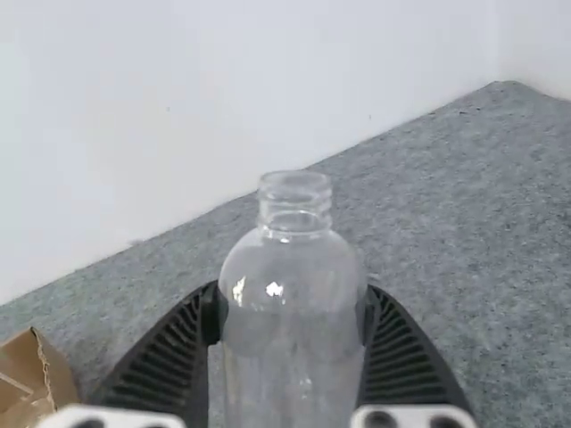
(1) how far away is the spot at <376, 369> from the uncapped bottle at <291, 294>
Use inches. Digits only.
Solution: 1.2
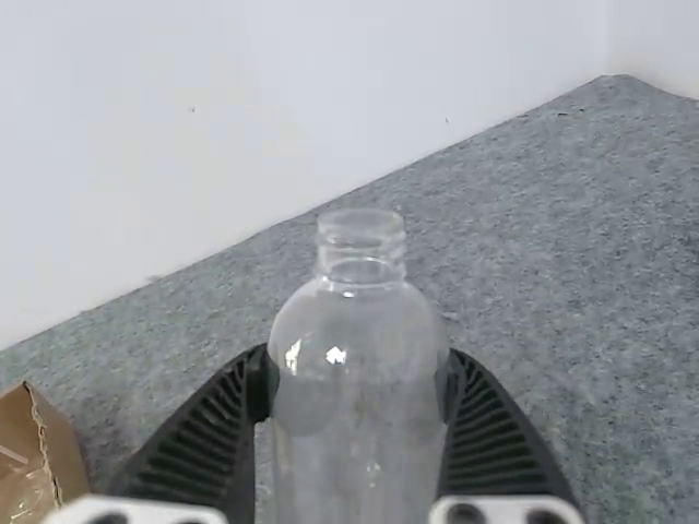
(2) how far away is the spot at <519, 312> from the open bottle at <355, 349>
Use inches. Digits only.
Solution: 8.9
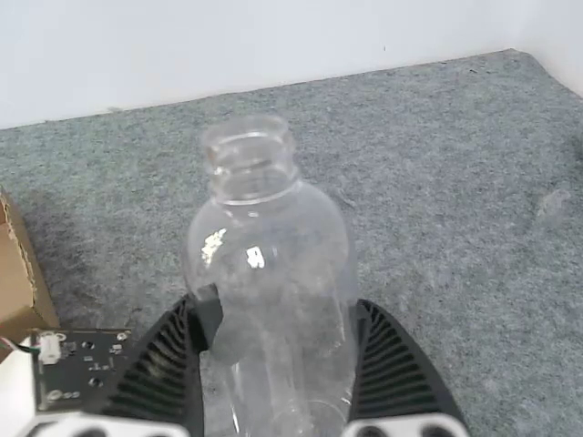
(3) how far away is the spot at <466, 344> from the spot at <455, 138>
Use inches. Digits only.
Solution: 9.5
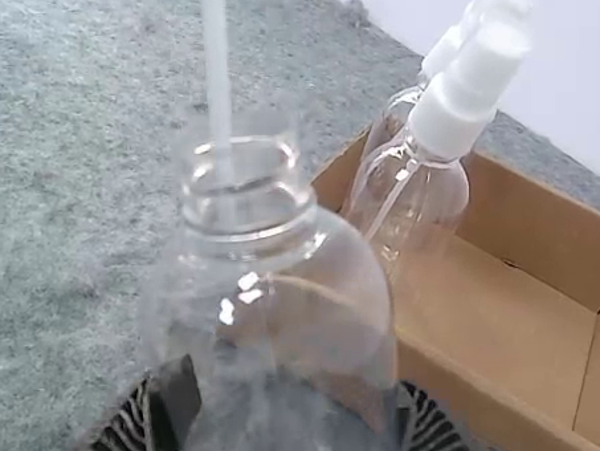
(4) how far away is the spot at <534, 296> from the spot at <484, 405>
Use inches. Digits only.
Solution: 5.8
